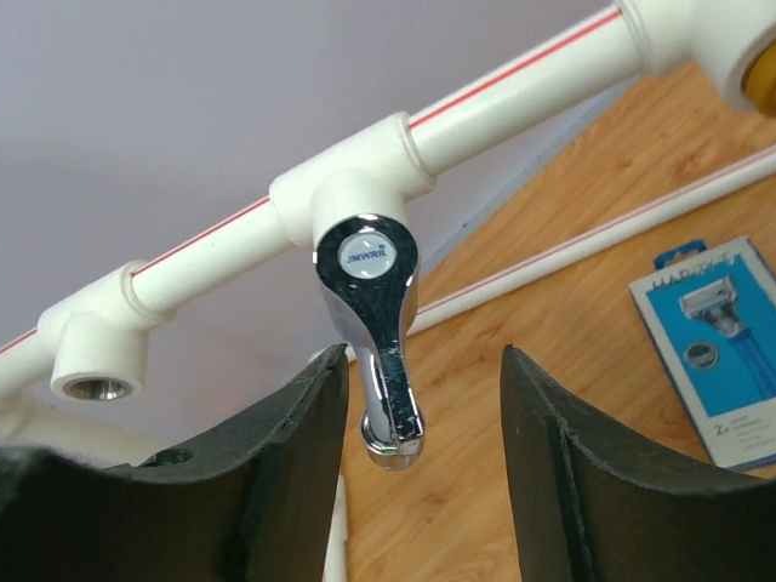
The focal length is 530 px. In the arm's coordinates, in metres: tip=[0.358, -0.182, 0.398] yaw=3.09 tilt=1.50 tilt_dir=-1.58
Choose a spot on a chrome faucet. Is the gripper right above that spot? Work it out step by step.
Chrome faucet: pixel (367, 251)
Where the gripper would land: (658, 549)
Gap right in the picture ≈ -0.013 m
Gap up in the picture ≈ 0.034 m
Picture right, in the arm's axes = (cos(yaw), sin(yaw)) = (cos(3.09), sin(3.09)) = (-0.999, 0.052)
Picture up, in the arm's axes = (-sin(yaw), cos(yaw)) = (-0.052, -0.999)
Move = gap right × picture right + gap up × picture up = -0.013 × (-0.999, 0.052) + 0.034 × (-0.052, -0.999) = (0.011, -0.035) m
Goal = tip + move = (0.358, -0.182) + (0.011, -0.035) = (0.369, -0.217) m
Distance to move = √(0.011² + (-0.035)²) = 0.037 m
Lined up (within 0.02 m)? 0.037 ≥ 0.02, so no
